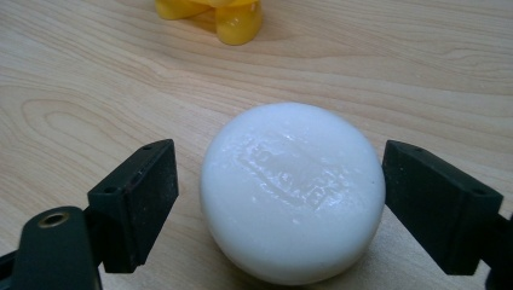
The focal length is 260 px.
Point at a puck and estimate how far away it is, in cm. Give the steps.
Position in the image: (293, 186)
Edges: (201, 193), (384, 193)
Span in the image = 384 - 201 = 183 px
Physical span ≈ 6.0 cm
Depth = focal length × physical span / span in the image = 260 × 6.0 / 183 = 8.5 cm
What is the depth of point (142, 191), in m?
0.07
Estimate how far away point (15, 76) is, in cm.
17.5
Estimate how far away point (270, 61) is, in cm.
17.1
